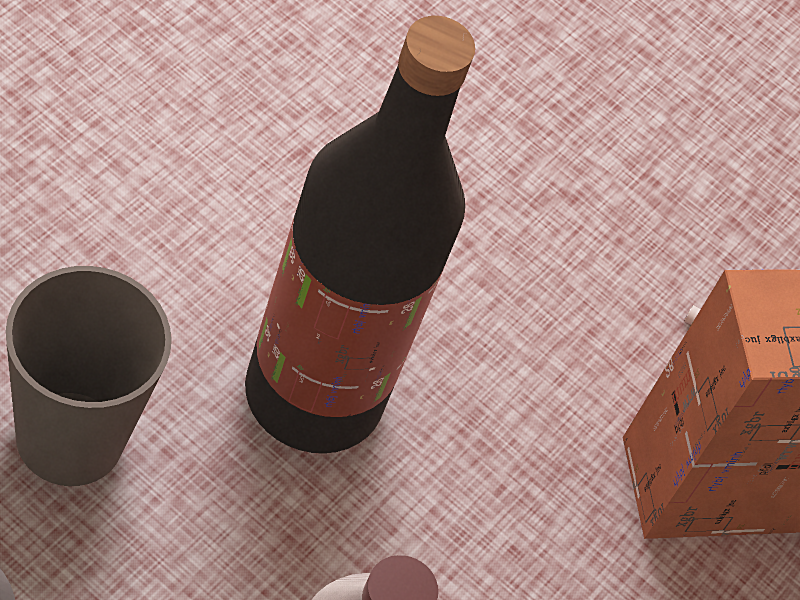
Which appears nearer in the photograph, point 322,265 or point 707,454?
point 322,265

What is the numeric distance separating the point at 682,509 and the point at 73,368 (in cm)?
32.3

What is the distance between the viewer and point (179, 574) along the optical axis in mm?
1145

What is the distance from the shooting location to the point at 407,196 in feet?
3.361

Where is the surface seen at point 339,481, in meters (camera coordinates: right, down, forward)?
(-0.032, 0.095, 1.192)

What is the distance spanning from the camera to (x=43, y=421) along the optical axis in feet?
3.585

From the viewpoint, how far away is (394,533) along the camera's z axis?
46.57 inches

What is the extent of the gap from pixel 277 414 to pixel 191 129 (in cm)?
19.9

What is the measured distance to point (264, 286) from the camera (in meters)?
1.246

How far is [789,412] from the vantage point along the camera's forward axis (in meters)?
1.105

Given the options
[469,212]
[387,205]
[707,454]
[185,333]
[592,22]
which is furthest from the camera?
[592,22]

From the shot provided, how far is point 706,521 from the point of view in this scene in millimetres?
1203

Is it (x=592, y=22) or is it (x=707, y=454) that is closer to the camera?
(x=707, y=454)

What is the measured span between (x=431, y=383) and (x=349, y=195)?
227mm

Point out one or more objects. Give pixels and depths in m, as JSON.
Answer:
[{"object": "cup", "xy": [84, 360], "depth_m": 1.161}]

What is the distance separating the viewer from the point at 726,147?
1366 mm

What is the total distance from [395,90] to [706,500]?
31.7 cm

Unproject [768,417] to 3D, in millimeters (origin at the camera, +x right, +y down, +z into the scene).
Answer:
(179, 57, 1107)
